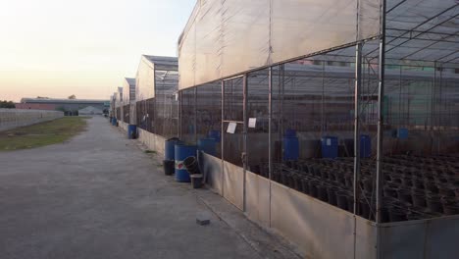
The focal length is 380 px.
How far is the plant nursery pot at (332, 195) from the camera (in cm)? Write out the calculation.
Endpoints: (331, 187), (332, 205)
Physical size ≈ 26.4 cm
Apparent size = √((332 − 331)² + (205 − 187)²) = 18 px
Depth = focal length × physical size / apparent size = 380 × 26.4 / 18 = 557.3 cm
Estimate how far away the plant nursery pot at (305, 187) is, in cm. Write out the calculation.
Endpoints: (305, 178), (305, 193)
Physical size ≈ 26.1 cm
Apparent size = 193 − 178 = 15 px
Depth = focal length × physical size / apparent size = 380 × 26.1 / 15 = 661.2 cm
